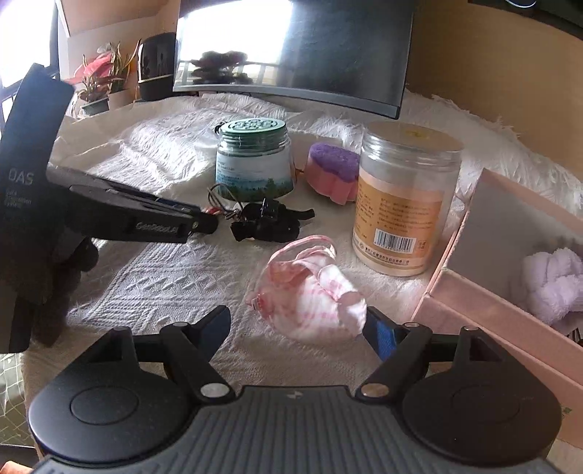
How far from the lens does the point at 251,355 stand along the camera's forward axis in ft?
0.479

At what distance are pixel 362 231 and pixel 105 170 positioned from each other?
1.400 ft

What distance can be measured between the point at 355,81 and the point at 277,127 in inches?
6.06

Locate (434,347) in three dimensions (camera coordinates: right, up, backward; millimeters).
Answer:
(49, -35, -80)

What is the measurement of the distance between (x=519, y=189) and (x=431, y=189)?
0.464 ft

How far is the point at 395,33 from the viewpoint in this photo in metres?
0.227

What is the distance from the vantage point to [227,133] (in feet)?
0.751

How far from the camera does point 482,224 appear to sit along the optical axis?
23.4cm

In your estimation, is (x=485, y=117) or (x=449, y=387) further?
(x=485, y=117)

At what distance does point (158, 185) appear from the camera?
1.004 feet

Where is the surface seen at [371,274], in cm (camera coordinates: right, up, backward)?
(5.9, -2.2, -19.9)

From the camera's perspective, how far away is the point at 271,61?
1.274 feet

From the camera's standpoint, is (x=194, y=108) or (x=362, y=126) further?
(x=194, y=108)

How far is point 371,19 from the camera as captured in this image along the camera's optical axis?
9.37 inches

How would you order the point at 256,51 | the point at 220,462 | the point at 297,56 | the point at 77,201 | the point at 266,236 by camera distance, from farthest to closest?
the point at 256,51
the point at 297,56
the point at 266,236
the point at 77,201
the point at 220,462

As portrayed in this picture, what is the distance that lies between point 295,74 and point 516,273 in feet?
1.298

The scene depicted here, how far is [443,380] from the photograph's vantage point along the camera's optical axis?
0.176 ft

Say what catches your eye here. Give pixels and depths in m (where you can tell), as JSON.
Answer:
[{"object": "crumpled pink-and-white checked cloth", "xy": [309, 291]}, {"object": "white bedspread", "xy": [164, 280], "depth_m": 0.189}, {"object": "tall clear canister", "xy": [405, 204]}, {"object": "pink box", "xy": [484, 306], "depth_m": 0.105}, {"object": "lavender towel", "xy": [554, 280]}]
